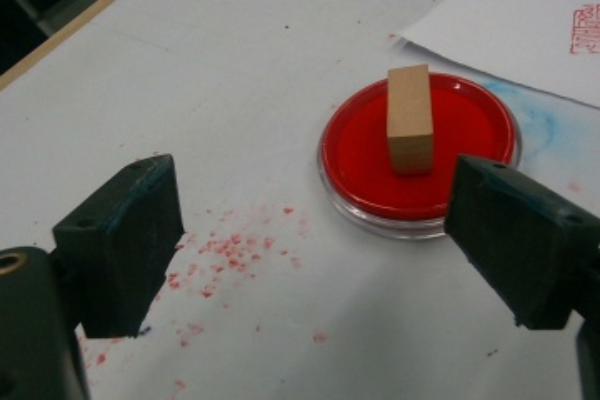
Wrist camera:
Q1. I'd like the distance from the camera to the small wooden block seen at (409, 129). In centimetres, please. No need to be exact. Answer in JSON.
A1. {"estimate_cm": 12}

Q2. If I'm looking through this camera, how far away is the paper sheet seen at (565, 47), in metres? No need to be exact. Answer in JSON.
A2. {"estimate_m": 0.17}

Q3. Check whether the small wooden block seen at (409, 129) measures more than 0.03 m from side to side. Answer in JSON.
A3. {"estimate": false}

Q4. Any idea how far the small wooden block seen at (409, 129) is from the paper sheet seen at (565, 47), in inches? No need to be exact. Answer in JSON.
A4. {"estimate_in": 4}

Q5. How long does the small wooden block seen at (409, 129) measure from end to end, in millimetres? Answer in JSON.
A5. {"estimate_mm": 40}

